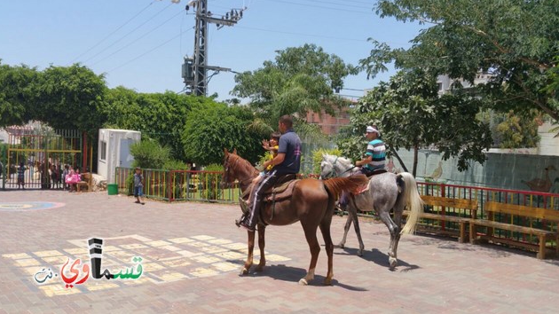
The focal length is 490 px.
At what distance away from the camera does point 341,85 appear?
3136 centimetres

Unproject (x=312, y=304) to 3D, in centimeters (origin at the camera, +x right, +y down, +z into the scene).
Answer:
(43, 192, 632)

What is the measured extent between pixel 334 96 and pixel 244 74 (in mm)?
5645

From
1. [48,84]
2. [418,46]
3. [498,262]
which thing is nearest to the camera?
[498,262]

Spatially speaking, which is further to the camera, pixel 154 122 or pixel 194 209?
pixel 154 122

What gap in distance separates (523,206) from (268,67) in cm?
2443

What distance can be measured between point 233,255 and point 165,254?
4.27 feet

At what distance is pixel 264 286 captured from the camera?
710 centimetres

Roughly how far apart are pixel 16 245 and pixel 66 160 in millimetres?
16853

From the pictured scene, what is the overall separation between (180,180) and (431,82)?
9991 mm

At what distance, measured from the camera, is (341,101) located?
3006cm

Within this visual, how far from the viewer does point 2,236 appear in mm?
10695

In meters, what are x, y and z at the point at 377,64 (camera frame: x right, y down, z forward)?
(2.55, -2.42, 12.65)

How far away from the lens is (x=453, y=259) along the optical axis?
944cm

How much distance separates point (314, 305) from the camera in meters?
6.29

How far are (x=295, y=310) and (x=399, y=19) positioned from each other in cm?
886

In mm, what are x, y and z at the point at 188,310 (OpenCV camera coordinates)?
(-1121, 1897, 5986)

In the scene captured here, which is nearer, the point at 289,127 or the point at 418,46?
the point at 289,127

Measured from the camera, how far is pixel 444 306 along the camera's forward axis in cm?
643

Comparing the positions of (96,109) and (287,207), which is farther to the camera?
(96,109)

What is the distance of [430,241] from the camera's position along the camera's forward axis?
1141cm

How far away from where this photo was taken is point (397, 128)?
41.5 ft

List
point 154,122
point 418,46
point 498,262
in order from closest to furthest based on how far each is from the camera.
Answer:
point 498,262, point 418,46, point 154,122
